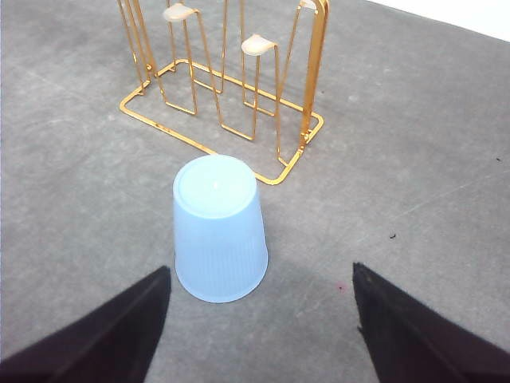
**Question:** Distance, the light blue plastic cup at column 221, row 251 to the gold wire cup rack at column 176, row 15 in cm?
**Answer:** About 20.3 centimeters, straight-line.

